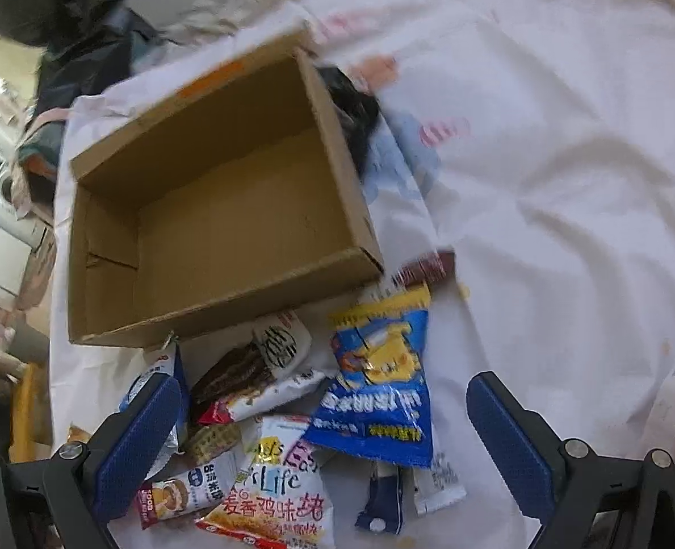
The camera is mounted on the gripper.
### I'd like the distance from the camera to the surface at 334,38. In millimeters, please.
approx. 465 mm

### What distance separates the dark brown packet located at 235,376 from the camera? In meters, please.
approx. 0.27 m

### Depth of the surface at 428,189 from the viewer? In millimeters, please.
approx. 292 mm

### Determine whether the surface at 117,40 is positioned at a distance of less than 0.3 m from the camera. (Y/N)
N

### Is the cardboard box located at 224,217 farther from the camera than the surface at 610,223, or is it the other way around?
the cardboard box located at 224,217

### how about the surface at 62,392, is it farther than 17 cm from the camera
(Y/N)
Y

